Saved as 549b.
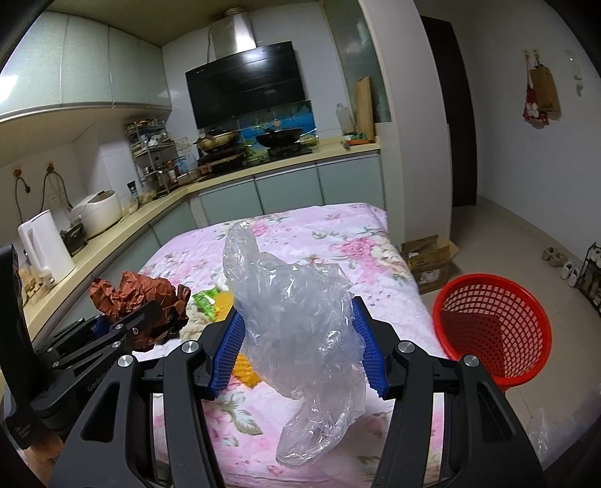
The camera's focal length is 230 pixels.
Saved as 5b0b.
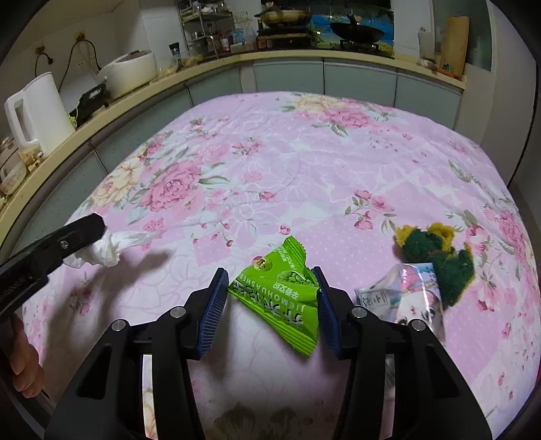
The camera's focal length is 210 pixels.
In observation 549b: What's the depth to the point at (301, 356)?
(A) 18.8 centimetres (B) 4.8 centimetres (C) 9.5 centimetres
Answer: (C) 9.5 centimetres
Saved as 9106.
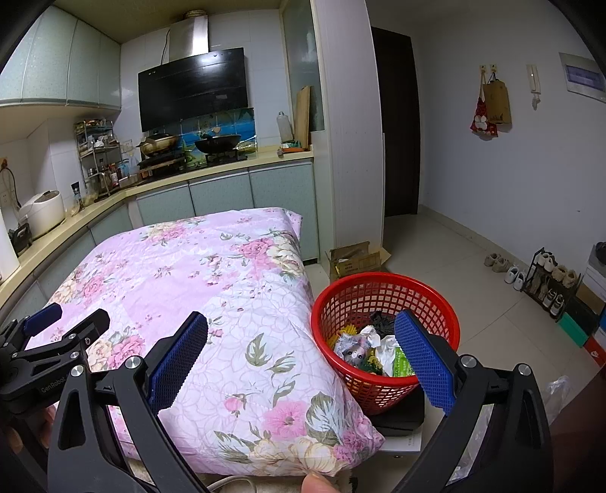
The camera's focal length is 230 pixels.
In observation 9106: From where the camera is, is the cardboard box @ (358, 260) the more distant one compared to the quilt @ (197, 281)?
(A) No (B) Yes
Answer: (B) Yes
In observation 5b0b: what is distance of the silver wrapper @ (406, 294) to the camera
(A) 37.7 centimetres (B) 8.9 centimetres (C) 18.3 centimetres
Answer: (B) 8.9 centimetres
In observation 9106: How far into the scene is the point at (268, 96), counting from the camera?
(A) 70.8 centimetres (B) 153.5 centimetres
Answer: (B) 153.5 centimetres
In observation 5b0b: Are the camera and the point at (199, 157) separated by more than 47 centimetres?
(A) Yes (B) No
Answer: (B) No
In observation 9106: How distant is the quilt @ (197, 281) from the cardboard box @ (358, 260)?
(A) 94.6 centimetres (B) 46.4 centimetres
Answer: (A) 94.6 centimetres
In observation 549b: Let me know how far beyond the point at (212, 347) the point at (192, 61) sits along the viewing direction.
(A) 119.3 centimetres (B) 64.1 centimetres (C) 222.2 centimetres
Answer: (A) 119.3 centimetres
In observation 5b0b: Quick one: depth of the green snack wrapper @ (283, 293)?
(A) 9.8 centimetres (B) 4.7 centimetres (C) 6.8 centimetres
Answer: (A) 9.8 centimetres
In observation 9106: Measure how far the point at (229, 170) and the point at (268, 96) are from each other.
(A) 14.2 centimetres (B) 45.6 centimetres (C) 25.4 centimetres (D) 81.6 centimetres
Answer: (D) 81.6 centimetres
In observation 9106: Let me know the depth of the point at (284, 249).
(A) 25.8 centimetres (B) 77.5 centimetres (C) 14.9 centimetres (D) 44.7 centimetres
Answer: (D) 44.7 centimetres
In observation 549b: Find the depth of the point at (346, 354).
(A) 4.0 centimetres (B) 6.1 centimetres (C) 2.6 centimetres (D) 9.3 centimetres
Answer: (D) 9.3 centimetres
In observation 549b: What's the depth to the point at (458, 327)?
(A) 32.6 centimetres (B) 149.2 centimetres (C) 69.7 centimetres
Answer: (A) 32.6 centimetres
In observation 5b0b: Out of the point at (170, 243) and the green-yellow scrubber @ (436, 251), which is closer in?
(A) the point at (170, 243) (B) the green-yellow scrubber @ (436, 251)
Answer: (B) the green-yellow scrubber @ (436, 251)
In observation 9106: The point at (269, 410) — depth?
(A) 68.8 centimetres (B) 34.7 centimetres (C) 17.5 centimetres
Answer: (C) 17.5 centimetres
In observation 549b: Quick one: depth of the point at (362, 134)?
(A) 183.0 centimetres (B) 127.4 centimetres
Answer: (B) 127.4 centimetres
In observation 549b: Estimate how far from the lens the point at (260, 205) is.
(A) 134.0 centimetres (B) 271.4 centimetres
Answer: (A) 134.0 centimetres
